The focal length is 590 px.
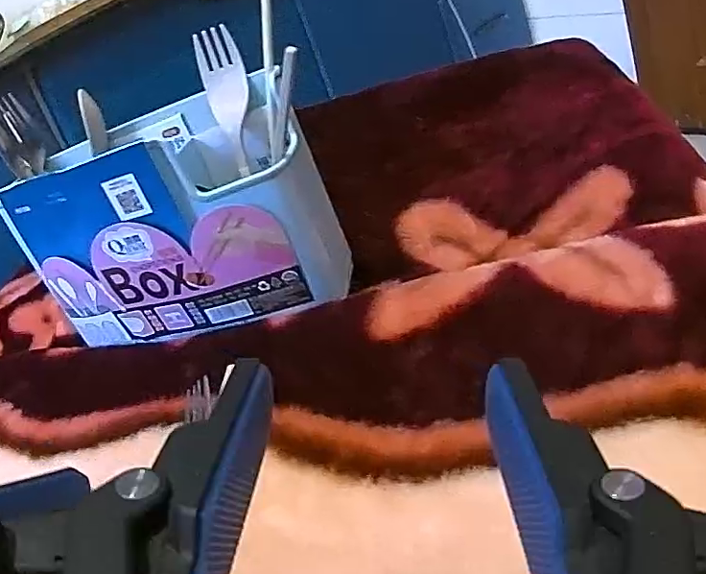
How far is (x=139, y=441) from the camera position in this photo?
26.7cm

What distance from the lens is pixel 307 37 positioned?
96.3cm

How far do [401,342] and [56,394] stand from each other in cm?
21.5

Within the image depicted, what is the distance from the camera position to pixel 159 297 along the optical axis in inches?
12.36

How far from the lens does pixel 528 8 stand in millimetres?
1432

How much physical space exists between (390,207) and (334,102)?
0.253 metres

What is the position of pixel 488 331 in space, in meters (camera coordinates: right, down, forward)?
(0.057, 0.019, 0.245)

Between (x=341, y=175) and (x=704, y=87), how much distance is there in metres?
1.246

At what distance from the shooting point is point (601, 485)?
7.7 centimetres

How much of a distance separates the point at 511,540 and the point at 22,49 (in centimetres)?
75.3

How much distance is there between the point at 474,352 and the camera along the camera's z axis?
240 millimetres

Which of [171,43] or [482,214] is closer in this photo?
[482,214]

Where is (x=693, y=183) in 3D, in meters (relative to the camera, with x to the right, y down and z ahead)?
(0.188, -0.053, 0.284)

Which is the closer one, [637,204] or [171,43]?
[637,204]

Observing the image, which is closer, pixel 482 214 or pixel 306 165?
pixel 306 165

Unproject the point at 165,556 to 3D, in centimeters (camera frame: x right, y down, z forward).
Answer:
(-2.6, 3.8, 7.3)

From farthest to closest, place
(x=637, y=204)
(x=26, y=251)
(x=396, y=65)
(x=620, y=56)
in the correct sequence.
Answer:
(x=620, y=56) → (x=396, y=65) → (x=26, y=251) → (x=637, y=204)

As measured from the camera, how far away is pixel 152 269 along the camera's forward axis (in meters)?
0.301

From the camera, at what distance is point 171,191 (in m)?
0.273

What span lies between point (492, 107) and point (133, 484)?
0.409m

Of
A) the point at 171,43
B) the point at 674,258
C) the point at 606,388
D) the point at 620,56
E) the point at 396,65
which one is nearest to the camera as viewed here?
the point at 606,388

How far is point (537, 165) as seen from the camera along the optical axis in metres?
0.336
